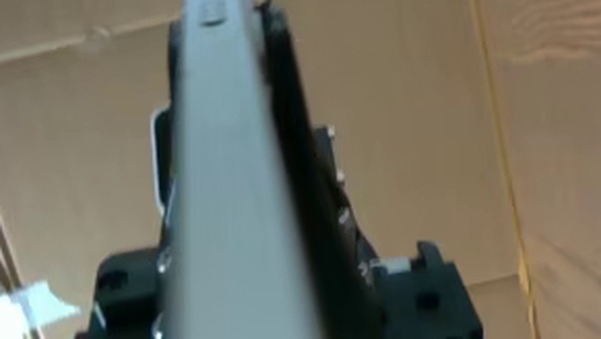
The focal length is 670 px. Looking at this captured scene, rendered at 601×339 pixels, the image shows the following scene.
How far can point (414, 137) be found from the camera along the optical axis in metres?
0.775

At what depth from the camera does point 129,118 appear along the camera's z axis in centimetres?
78.3

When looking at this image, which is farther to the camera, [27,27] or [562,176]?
[27,27]

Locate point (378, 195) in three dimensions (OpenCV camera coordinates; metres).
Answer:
(0.094, 0.031, 0.786)

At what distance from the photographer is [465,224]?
78.8 cm

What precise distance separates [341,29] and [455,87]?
0.145 m

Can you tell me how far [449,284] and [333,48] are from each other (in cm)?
61.6

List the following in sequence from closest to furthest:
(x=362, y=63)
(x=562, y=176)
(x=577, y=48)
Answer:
(x=577, y=48), (x=562, y=176), (x=362, y=63)

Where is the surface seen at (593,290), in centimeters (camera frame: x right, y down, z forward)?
(26.2, 10.7, 56.7)

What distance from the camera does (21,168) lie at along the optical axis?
31.15 inches

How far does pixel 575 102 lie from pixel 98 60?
513mm

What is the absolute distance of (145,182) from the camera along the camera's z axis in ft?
2.594

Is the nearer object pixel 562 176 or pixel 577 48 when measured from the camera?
pixel 577 48

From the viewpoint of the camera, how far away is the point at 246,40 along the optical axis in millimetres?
120

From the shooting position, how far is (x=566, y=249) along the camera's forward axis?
0.619 meters

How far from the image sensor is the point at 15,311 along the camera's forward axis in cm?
81.4

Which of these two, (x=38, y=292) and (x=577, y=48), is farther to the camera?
(x=38, y=292)

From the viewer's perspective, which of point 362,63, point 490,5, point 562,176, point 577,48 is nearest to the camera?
point 577,48

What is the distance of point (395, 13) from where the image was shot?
759mm

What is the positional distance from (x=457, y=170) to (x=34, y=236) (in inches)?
19.48

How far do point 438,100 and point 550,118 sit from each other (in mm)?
194

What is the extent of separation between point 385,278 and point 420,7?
0.625 meters

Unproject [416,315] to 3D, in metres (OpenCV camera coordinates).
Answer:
(0.029, 0.037, 0.165)
